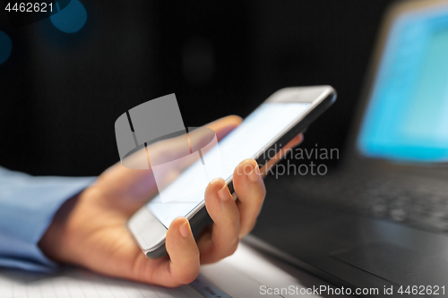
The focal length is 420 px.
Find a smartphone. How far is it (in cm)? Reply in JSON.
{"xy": [233, 152], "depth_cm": 20.8}
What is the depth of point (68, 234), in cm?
21.8
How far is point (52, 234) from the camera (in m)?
0.221
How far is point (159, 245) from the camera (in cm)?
17.7
